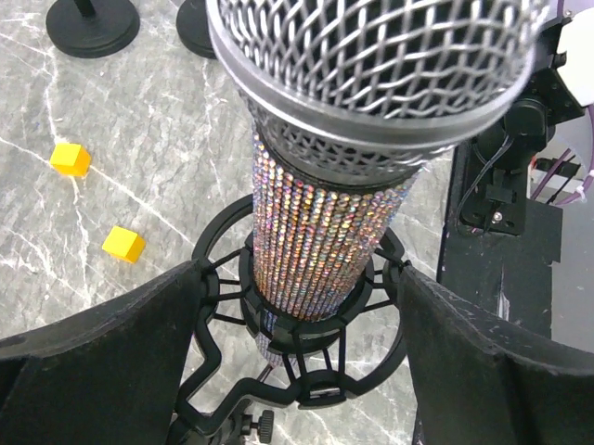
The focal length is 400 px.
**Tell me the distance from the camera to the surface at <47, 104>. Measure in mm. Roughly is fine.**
475mm

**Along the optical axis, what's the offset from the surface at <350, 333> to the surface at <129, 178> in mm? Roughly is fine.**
58mm

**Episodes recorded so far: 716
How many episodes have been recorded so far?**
716 episodes

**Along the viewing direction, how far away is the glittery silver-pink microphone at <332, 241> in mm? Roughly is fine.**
105mm

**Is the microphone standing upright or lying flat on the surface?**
It is standing upright in a holder.

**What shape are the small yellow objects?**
They are cubes.

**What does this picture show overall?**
A sparkly microphone in a black shock-mount-style holder stands over a grey marble-patterned surface, with two small yellow cubes lying nearby and dark gripper fingers at the lower edges.

